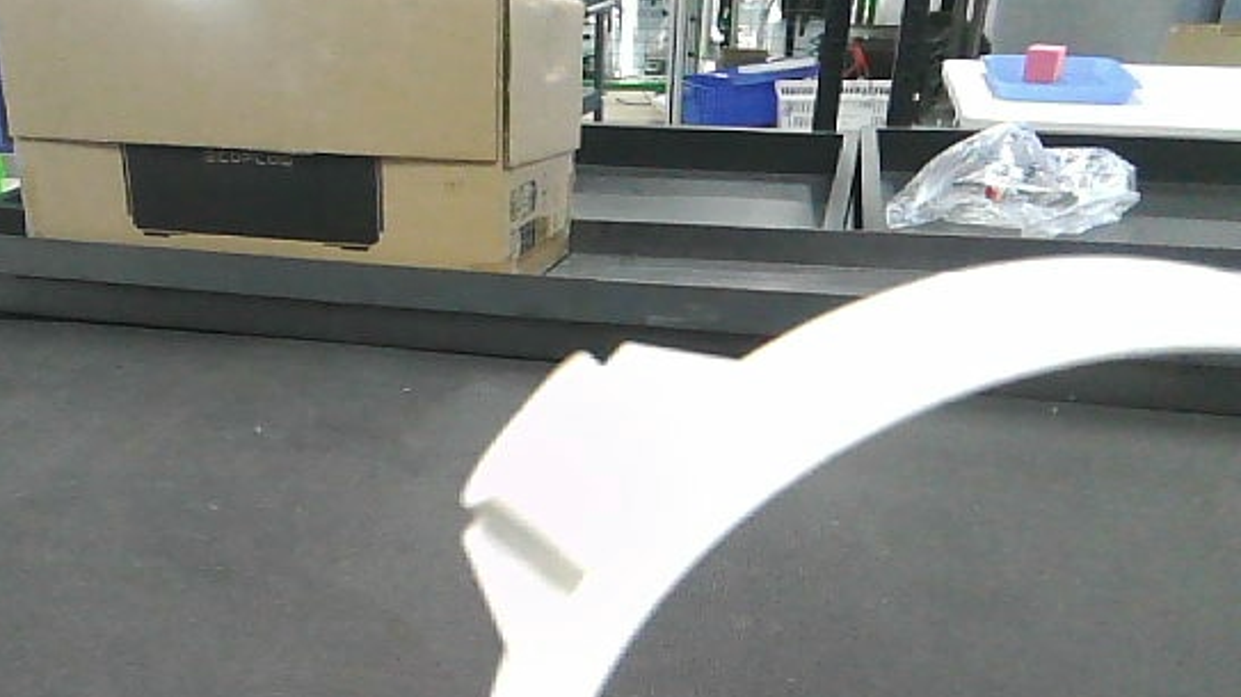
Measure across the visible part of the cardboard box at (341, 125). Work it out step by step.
Physical size ≈ 50.9 cm
Opposite edges: (10, 125), (579, 125)
Size in pixels = 579 - 10 = 569 px
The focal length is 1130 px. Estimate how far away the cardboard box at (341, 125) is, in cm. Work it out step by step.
Depth = focal length × physical size / size in pixels = 1130 × 50.9 / 569 = 101.1 cm
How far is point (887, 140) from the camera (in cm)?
164.6
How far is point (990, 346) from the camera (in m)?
0.097
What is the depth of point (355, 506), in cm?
76.3
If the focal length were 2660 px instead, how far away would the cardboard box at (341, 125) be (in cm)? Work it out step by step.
Depth = focal length × physical size / size in pixels = 2660 × 50.9 / 569 = 238.0 cm
